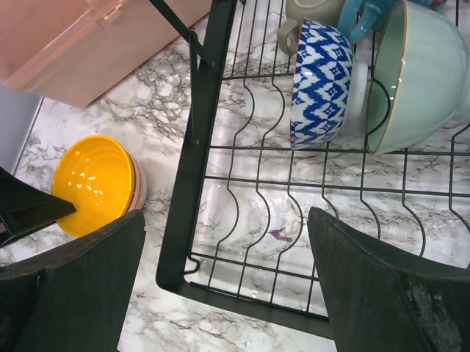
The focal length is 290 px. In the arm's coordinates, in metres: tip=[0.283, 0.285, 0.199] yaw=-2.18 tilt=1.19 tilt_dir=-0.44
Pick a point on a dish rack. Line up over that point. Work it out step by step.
Dish rack: at (236, 254)
Spot straight below the gripper: (299, 238)
Gap right in the picture ≈ -0.074 m
Gap up in the picture ≈ -0.015 m
Picture right, in the arm's axes = (cos(yaw), sin(yaw)) = (cos(-2.18), sin(-2.18)) = (-0.572, -0.820)
Picture up, in the arm's axes = (-sin(yaw), cos(yaw)) = (0.820, -0.572)
Move = gap right × picture right + gap up × picture up = -0.074 × (-0.572, -0.820) + (-0.015) × (0.820, -0.572) = (0.030, 0.069) m
New position = tip + move = (0.283, 0.285) + (0.030, 0.069) = (0.313, 0.354) m
Distance to move = √(0.030² + 0.069²) = 0.075 m
Lined up before moving (within 0.02 m)? 0.075 ≥ 0.02, so no
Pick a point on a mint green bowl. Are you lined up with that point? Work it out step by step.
Mint green bowl: at (421, 64)
Spot straight below the gripper: (299, 238)
Gap right in the picture ≈ 0.114 m
Gap up in the picture ≈ 0.098 m
Picture right, in the arm's axes = (cos(yaw), sin(yaw)) = (cos(-2.18), sin(-2.18)) = (-0.572, -0.820)
Picture up, in the arm's axes = (-sin(yaw), cos(yaw)) = (0.820, -0.572)
Move = gap right × picture right + gap up × picture up = 0.114 × (-0.572, -0.820) + 0.098 × (0.820, -0.572) = (0.015, -0.150) m
New position = tip + move = (0.283, 0.285) + (0.015, -0.150) = (0.298, 0.135) m
Distance to move = √(0.015² + (-0.150)²) = 0.151 m
Lined up (within 0.02 m)? 0.151 ≥ 0.02, so no
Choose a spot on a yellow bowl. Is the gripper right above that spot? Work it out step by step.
Yellow bowl: at (93, 176)
Spot straight below the gripper: (299, 238)
Gap right in the picture ≈ -0.260 m
Gap up in the picture ≈ 0.090 m
Picture right, in the arm's axes = (cos(yaw), sin(yaw)) = (cos(-2.18), sin(-2.18)) = (-0.572, -0.820)
Picture up, in the arm's axes = (-sin(yaw), cos(yaw)) = (0.820, -0.572)
Move = gap right × picture right + gap up × picture up = -0.260 × (-0.572, -0.820) + 0.090 × (0.820, -0.572) = (0.223, 0.162) m
New position = tip + move = (0.283, 0.285) + (0.223, 0.162) = (0.506, 0.447) m
Distance to move = √(0.223² + 0.162²) = 0.276 m
Lined up (within 0.02 m)? 0.276 ≥ 0.02, so no
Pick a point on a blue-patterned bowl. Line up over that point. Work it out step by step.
Blue-patterned bowl: at (328, 70)
Spot straight below the gripper: (299, 238)
Gap right in the picture ≈ 0.056 m
Gap up in the picture ≈ 0.114 m
Picture right, in the arm's axes = (cos(yaw), sin(yaw)) = (cos(-2.18), sin(-2.18)) = (-0.572, -0.820)
Picture up, in the arm's axes = (-sin(yaw), cos(yaw)) = (0.820, -0.572)
Move = gap right × picture right + gap up × picture up = 0.056 × (-0.572, -0.820) + 0.114 × (0.820, -0.572) = (0.061, -0.111) m
New position = tip + move = (0.283, 0.285) + (0.061, -0.111) = (0.344, 0.174) m
Distance to move = √(0.061² + (-0.111)²) = 0.127 m
Lined up before moving (within 0.02 m)? 0.127 ≥ 0.02, so no
